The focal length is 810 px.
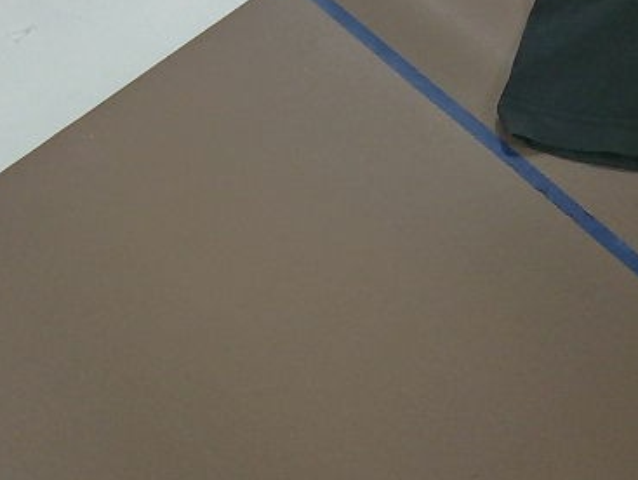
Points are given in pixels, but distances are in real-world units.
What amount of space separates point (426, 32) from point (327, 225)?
15.2 cm

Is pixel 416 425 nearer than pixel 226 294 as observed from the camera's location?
Yes

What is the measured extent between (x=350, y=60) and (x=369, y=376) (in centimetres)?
20.9

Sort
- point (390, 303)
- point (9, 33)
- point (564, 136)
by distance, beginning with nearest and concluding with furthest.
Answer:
point (390, 303) < point (564, 136) < point (9, 33)

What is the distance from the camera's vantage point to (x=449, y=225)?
467 millimetres

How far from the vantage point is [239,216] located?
0.482 metres

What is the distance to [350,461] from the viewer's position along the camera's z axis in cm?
41.6

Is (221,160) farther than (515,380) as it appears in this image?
Yes

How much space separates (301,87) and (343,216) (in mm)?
97

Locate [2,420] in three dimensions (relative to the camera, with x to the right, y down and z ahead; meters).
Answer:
(-0.173, 0.098, 0.440)

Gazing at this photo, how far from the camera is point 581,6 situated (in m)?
0.522

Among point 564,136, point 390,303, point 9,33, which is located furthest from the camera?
point 9,33

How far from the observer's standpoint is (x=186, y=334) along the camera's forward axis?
1.486 feet

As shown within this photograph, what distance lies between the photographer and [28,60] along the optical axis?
67.8cm

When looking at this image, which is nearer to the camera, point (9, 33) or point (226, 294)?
point (226, 294)

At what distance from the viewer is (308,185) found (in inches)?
19.15

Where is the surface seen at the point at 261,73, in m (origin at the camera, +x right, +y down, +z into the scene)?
(-0.037, -0.109, 0.524)

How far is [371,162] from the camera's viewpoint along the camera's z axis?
0.489m

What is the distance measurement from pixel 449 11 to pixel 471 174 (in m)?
0.124

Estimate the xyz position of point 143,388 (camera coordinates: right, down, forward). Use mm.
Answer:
(-96, 81, 442)

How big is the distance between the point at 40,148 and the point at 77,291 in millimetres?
106

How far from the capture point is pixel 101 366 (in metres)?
0.449

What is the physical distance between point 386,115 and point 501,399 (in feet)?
0.607
